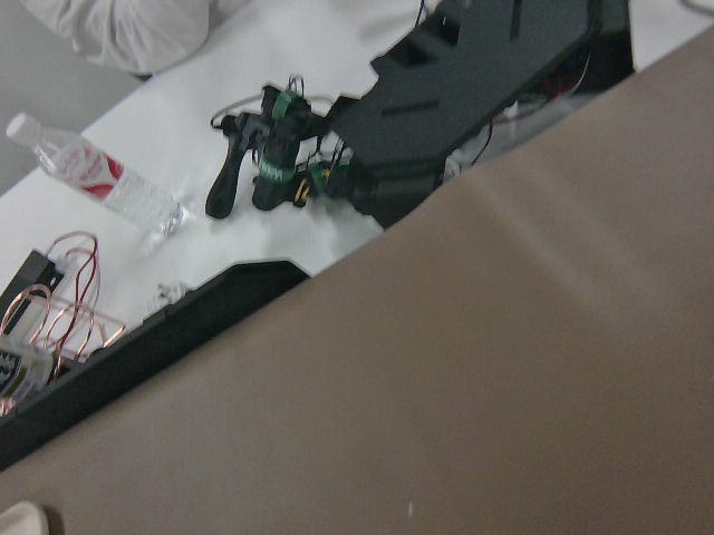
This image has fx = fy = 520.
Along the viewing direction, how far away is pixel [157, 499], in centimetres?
That's 41.6 centimetres.
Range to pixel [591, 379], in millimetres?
About 307 millimetres from the camera.
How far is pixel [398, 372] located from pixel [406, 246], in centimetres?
The distance is about 10.0 centimetres.
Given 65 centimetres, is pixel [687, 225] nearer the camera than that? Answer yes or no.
yes
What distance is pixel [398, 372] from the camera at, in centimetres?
About 36.5 centimetres.
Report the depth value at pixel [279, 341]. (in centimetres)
42.5 centimetres.
